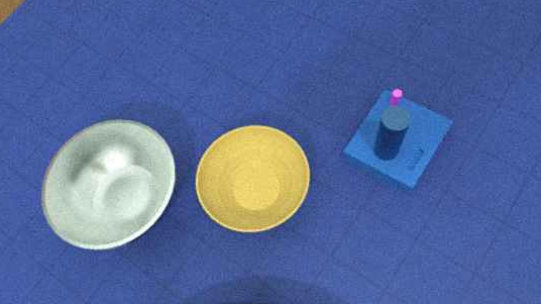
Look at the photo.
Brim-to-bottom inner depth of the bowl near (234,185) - 2.6 cm
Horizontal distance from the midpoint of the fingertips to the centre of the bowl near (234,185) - 13.7 cm
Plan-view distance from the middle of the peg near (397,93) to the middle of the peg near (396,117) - 4.4 cm
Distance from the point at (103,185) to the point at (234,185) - 12.0 cm
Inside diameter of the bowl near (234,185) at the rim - 8.9 cm
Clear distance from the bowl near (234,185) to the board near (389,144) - 3.5 cm
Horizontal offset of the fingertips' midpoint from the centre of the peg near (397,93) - 22.0 cm
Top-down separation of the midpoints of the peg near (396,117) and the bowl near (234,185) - 11.2 cm
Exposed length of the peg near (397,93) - 1.6 cm
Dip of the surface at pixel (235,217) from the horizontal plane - 44 degrees
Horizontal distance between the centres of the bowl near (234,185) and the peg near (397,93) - 13.8 cm
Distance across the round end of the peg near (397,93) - 0.7 cm
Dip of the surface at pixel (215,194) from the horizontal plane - 44 degrees
